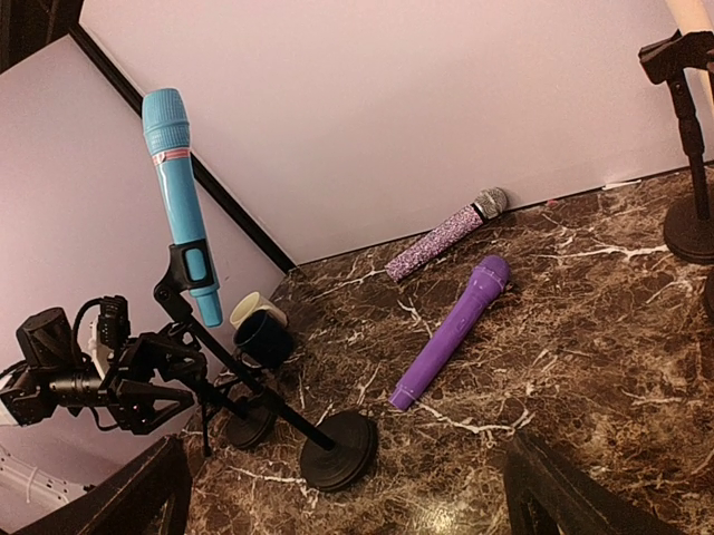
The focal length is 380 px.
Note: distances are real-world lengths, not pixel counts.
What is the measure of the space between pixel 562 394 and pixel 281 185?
717 millimetres

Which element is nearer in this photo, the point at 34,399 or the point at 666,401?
the point at 666,401

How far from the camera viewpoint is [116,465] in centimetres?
67.7

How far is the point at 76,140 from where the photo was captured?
0.725 metres

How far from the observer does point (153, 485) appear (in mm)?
74

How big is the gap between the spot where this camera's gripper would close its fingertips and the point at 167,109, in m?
0.330

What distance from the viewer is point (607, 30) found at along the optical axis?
0.340 m

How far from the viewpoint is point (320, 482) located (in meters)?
0.412

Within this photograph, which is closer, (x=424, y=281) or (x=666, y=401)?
(x=666, y=401)

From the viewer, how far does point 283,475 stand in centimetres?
47.8

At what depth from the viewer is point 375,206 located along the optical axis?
0.772 meters

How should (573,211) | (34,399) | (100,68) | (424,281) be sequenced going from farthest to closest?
1. (100,68)
2. (424,281)
3. (573,211)
4. (34,399)

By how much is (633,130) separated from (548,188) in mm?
175

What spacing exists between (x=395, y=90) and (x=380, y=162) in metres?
0.150

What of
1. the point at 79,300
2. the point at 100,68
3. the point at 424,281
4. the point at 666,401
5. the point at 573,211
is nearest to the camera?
the point at 666,401

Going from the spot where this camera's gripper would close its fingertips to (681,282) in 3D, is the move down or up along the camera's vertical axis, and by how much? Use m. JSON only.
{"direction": "up", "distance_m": 0.037}

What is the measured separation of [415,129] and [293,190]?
34.6 cm

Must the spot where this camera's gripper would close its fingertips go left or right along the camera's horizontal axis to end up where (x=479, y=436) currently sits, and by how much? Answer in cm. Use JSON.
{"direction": "right", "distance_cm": 13.6}

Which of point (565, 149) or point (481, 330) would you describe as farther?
point (565, 149)

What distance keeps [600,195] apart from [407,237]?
1.262 feet

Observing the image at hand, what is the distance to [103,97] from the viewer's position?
0.778 meters

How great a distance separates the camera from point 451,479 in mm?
334

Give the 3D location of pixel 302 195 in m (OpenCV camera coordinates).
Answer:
(-0.099, -0.165, 0.850)

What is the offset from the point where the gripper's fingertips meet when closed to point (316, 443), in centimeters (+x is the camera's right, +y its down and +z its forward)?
(-3.7, 15.8, 33.3)

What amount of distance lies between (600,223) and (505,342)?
217mm

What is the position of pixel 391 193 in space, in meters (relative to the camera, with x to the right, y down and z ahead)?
(0.086, -0.145, 0.728)

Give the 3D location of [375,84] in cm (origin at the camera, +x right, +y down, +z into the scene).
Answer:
(4.6, -29.7, 56.7)
